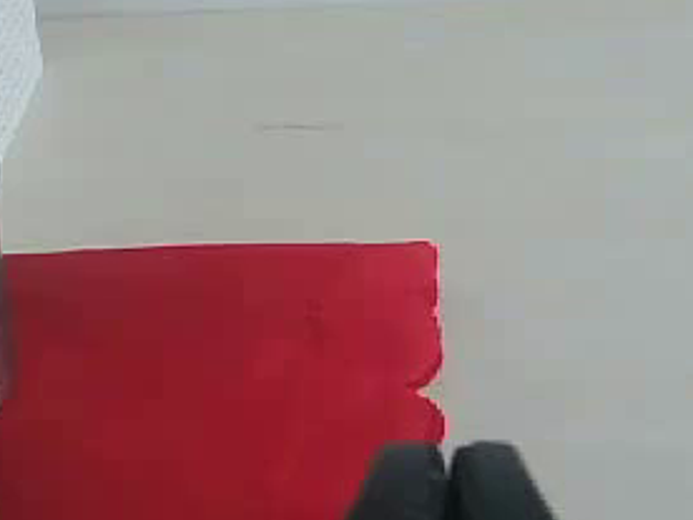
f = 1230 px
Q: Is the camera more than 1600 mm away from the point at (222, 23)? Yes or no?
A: No
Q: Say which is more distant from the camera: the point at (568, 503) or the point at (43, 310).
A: The point at (43, 310)
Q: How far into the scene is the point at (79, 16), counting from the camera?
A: 690 mm
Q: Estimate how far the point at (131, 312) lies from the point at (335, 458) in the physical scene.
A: 103 mm
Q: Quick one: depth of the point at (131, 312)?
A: 445 mm
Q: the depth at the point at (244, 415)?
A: 402 mm
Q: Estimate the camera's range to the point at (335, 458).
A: 385 mm
